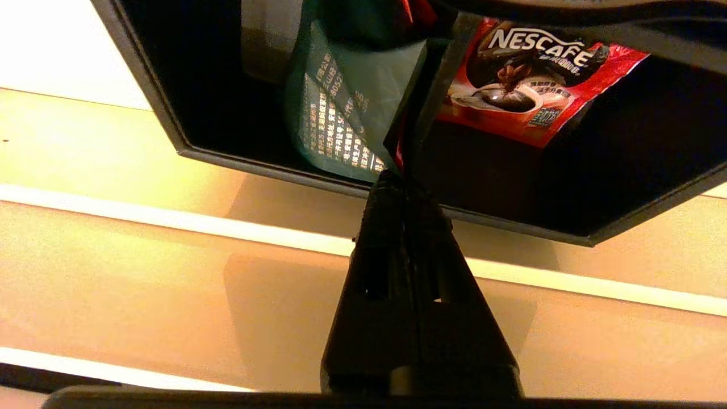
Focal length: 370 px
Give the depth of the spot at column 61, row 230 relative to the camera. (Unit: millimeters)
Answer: 160mm
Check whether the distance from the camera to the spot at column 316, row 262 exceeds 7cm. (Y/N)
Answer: Y
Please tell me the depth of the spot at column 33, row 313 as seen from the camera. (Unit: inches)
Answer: 5.4in
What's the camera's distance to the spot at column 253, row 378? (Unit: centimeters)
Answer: 13.1cm
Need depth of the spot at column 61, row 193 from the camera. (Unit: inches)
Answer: 6.5in
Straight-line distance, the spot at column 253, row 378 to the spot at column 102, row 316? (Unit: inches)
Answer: 2.5in
